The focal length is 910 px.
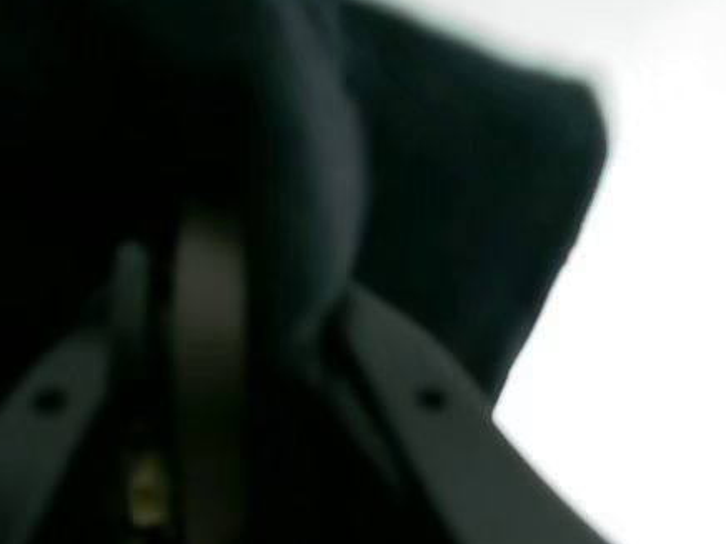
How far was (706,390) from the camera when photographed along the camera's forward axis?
0.800 ft

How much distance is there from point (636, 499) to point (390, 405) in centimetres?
18.1

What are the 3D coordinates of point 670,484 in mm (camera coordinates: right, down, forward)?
(78, 56, 248)

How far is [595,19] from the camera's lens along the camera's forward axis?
8.27 inches

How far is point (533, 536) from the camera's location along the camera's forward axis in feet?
0.222

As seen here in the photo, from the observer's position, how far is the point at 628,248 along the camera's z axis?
227mm

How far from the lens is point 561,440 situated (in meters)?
0.234

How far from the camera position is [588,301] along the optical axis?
0.227 metres

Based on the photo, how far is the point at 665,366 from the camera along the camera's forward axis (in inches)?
9.36

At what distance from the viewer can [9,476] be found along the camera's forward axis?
0.071m

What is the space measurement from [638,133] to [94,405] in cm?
16.9

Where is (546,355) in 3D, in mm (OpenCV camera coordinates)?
(43, 20, 227)

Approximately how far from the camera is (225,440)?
0.324 feet

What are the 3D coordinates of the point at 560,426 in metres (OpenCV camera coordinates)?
(0.048, 0.039, 0.233)
